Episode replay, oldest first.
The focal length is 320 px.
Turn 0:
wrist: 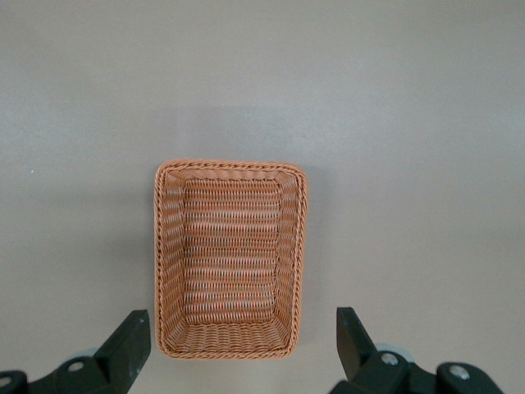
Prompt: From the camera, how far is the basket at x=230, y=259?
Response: 58.1 cm

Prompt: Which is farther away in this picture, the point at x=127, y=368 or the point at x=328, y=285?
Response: the point at x=328, y=285

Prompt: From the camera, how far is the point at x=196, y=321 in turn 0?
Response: 59.2 cm

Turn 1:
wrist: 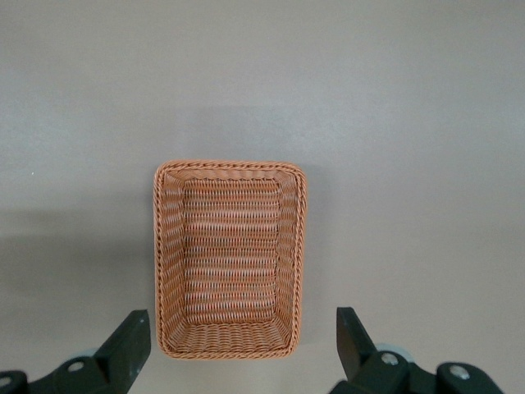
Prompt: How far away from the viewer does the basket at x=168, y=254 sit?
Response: 53.8 cm

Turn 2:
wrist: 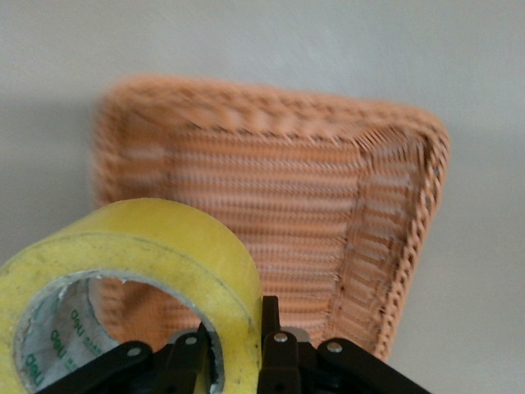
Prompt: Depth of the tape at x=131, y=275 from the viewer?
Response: 11.2 cm

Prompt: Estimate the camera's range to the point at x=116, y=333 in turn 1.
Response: 12.5 cm

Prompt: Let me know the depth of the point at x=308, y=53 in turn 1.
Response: 54.2 cm

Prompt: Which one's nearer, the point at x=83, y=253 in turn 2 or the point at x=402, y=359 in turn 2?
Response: the point at x=83, y=253 in turn 2

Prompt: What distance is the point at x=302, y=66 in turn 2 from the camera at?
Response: 25.3 cm

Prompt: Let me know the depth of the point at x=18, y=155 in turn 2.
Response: 24.5 cm

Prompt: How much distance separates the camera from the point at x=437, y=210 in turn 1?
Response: 59.0 cm

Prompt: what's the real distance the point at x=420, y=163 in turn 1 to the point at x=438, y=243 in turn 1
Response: 15.7 cm

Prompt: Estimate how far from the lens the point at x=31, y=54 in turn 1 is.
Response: 52.2 cm

